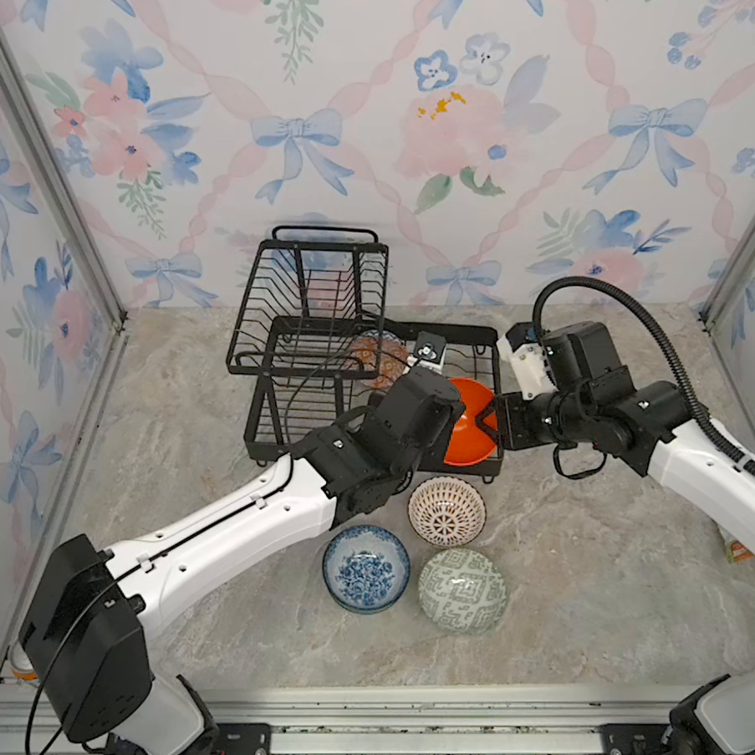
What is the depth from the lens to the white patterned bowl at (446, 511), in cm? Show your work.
True span ≈ 11.9 cm
Edges: (406, 511), (487, 511)
Span in pixels = 487 - 406 = 81 px
Focal length ≈ 620 px
Depth = focal length * true span / span in pixels = 620 * 11.9 / 81 = 91.1 cm
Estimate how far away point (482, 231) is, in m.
1.128
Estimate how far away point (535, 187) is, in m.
1.063
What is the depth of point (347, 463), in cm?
55.2
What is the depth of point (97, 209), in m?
1.081
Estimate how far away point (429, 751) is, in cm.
76.8
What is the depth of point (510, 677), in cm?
81.5
